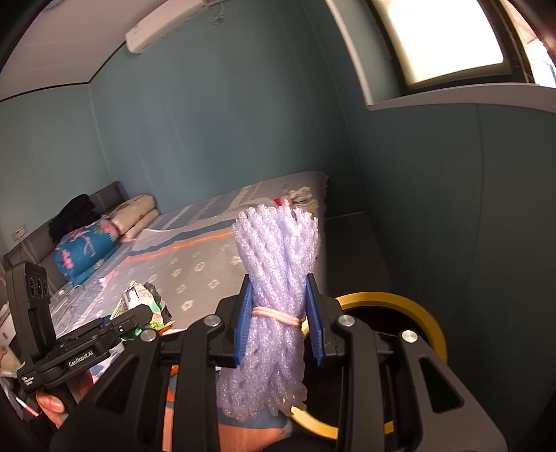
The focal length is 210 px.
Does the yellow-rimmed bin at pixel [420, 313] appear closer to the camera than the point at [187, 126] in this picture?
yes
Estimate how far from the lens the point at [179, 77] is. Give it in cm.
150 centimeters
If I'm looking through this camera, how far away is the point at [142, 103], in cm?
166 centimeters
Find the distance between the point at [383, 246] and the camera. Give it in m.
1.15 meters
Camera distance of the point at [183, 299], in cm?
67 centimeters
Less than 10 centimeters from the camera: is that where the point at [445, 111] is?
no
